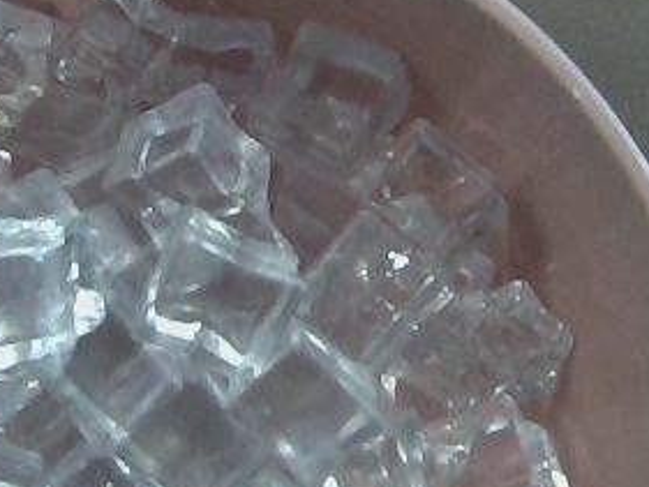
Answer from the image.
Input: What's the distance from my viewpoint to the point at 135,75?
Output: That's 8.1 inches.
Input: Does the camera see the point at 541,453 at a greater distance than the point at 597,215?
Output: yes
Input: Checking: how far is the point at 132,222 from my camera right now?
Output: Depth: 7.9 inches.
Input: Please report the distance between the lens and the point at 160,453.
Output: 7.9 inches from the camera.
Input: How long would a straight line from the point at 135,75 to the point at 541,453 be?
Output: About 4.3 inches, straight-line.
